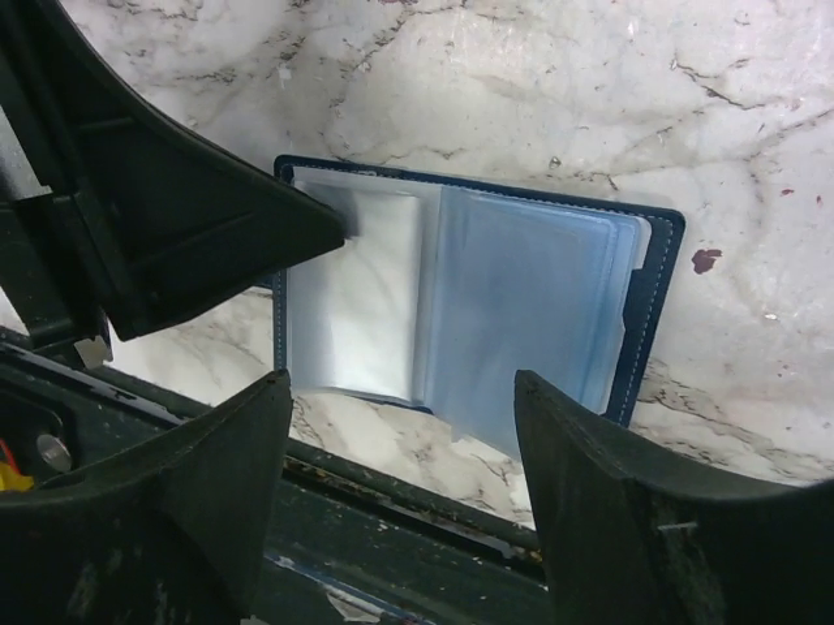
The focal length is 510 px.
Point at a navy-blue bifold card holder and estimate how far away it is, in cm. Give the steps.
Pixel: (461, 283)
Opposite edges: (272, 285), (651, 342)
Size in the image = √((651 − 272)² + (342 − 285)²) = 383 px
True size ≈ 16.1 cm
Distance = focal length × true size / size in the image = 510 × 16.1 / 383 = 21.4 cm
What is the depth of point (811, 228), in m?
0.158
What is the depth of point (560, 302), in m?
0.188
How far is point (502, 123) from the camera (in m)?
0.179
